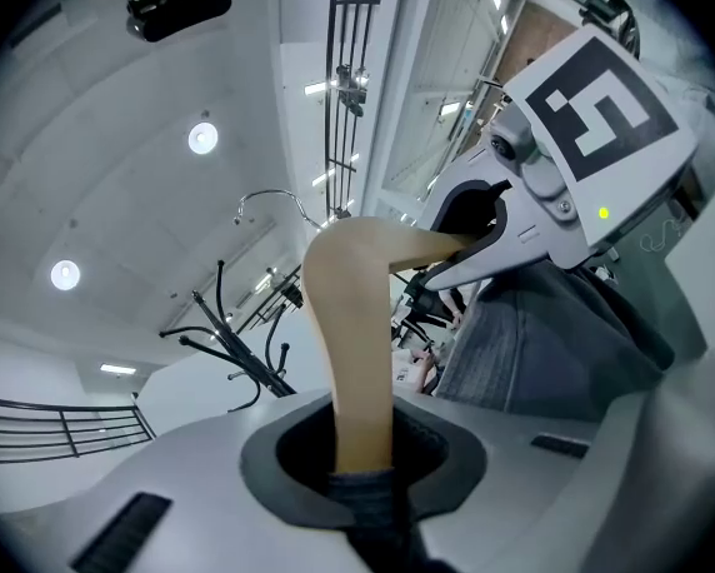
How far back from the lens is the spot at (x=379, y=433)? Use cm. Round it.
7
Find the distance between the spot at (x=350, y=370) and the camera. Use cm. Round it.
8
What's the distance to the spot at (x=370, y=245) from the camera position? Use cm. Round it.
11
